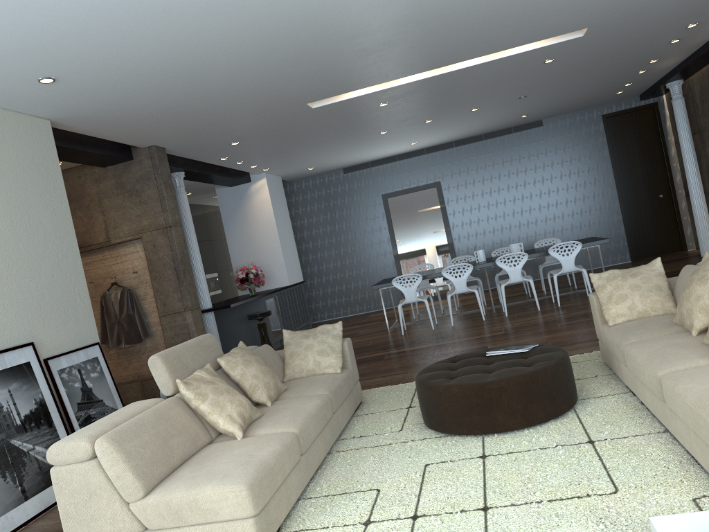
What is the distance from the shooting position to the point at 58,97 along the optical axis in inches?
193

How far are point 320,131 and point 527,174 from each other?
5.13m

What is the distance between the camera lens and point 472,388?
375 centimetres

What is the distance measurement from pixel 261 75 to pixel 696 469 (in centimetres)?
444

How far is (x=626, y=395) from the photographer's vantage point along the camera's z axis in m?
3.96

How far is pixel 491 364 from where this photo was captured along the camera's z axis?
4.24 metres

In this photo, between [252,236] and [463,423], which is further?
[252,236]

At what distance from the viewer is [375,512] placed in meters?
3.02

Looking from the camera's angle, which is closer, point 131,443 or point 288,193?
point 131,443

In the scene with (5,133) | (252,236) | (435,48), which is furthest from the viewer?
(252,236)

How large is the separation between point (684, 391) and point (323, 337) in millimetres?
2853

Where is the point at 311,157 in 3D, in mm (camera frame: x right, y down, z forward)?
(-733, -1835, 10400)

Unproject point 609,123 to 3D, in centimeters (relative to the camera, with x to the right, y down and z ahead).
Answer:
(481, -268, 1157)

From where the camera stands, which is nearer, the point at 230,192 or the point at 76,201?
the point at 76,201

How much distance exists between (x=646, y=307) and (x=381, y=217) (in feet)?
27.3

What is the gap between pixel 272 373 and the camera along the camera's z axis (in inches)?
173

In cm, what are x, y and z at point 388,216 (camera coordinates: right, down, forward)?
(67, -99, 1234)

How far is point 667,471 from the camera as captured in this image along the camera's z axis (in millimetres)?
2786

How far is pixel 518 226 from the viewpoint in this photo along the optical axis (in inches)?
470

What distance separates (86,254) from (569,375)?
597 cm

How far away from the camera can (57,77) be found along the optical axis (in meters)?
4.49

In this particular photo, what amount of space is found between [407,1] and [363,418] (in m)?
3.14

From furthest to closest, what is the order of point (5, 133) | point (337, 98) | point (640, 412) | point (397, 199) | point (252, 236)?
point (397, 199), point (252, 236), point (337, 98), point (5, 133), point (640, 412)
